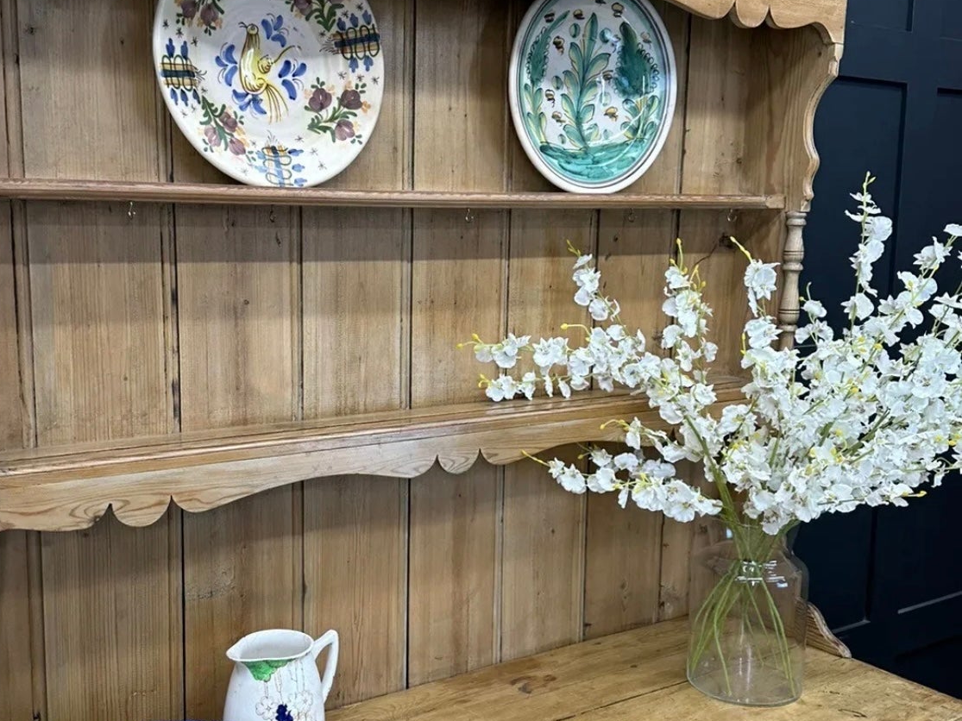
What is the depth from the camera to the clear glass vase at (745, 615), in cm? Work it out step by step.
Edges: (751, 526), (743, 705)
Physical size across the line of sight ≈ 25.2 cm
Apparent size = sqrt((751 - 743)^2 + (705 - 526)^2) = 179 px
Focal length ≈ 1070 px
Distance from the camera = focal length * physical size / apparent size = 1070 * 25.2 / 179 = 150.6 cm
